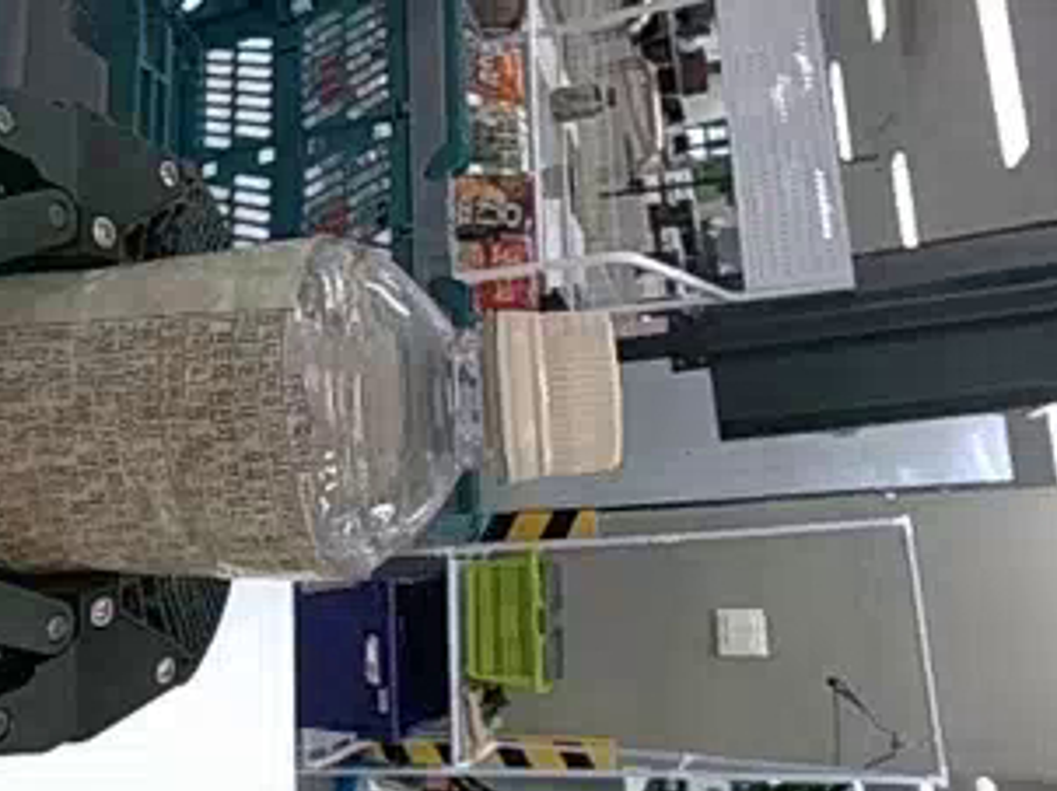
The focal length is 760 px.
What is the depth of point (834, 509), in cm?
202.2
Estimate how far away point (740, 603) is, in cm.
204.6
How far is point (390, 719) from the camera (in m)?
1.707
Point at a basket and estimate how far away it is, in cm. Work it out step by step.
Position in the image: (516, 593)
Edge pixels: (512, 558), (512, 687)
Apparent span = 687 - 558 = 129 px
Actual span ≈ 31.7 cm
Distance = focal length * actual span / apparent span = 760 * 31.7 / 129 = 186.8 cm
